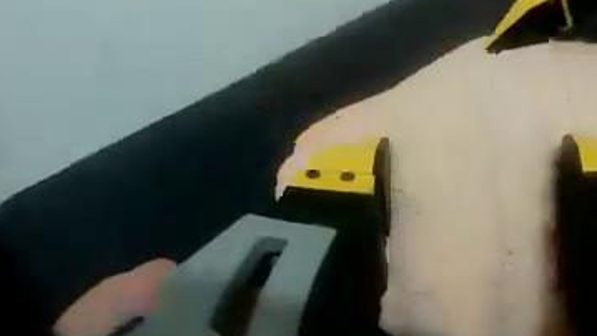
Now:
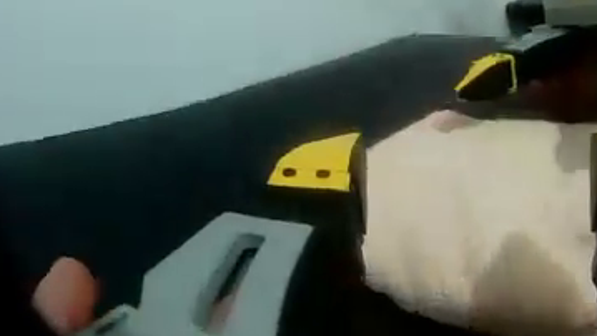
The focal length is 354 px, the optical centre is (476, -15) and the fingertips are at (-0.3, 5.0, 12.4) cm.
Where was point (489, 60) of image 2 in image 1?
out of view
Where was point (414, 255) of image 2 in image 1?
[444, 251]
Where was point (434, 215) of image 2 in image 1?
[469, 197]
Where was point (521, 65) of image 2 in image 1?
out of view
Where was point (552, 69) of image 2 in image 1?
out of view
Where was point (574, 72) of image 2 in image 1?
out of view
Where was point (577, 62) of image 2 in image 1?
out of view
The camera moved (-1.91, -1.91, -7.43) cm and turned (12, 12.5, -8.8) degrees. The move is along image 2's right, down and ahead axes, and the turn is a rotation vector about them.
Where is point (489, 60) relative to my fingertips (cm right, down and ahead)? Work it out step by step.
Same point in image 1: out of view, so can't triangulate
Depth by eye ~ 25.9 cm
Right of the camera = (x - centre x) * depth / focal length = (489 - 476) * 25.9 / 354 = 1.0 cm
Down from the camera = (y - centre y) * depth / focal length = (60 - (-15)) * 25.9 / 354 = 5.5 cm
From the fingertips = (right, down, depth) - fingertips = (1.0, 5.5, 25.9) - (-0.3, 5.0, 12.4) = (1.3, 0.5, 13.5) cm
Is that point where the fingertips would close? no
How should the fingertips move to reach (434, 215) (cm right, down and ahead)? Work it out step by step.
Same point in image 1: (469, 197)
Lens distortion: too large to triangulate
Depth by eye ~ 18.1 cm
Right of the camera ~ -2.5 cm
Down from the camera ~ 14.0 cm
From the fingertips = (right, down, depth) - fingertips = (-2.5, 14.0, 18.1) - (-0.3, 5.0, 12.4) = (-2.2, 9.0, 5.7) cm
Is that point where the fingertips would close? no
